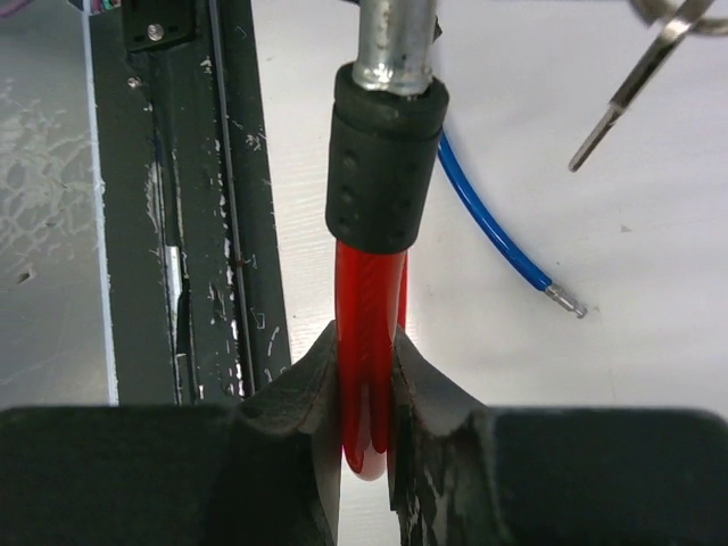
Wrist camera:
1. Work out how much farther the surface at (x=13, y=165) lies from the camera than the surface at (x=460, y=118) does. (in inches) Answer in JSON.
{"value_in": 3.2}
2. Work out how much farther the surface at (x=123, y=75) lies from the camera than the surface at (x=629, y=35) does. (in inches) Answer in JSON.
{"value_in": 3.2}
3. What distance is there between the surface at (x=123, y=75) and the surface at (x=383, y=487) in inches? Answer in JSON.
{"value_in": 17.1}
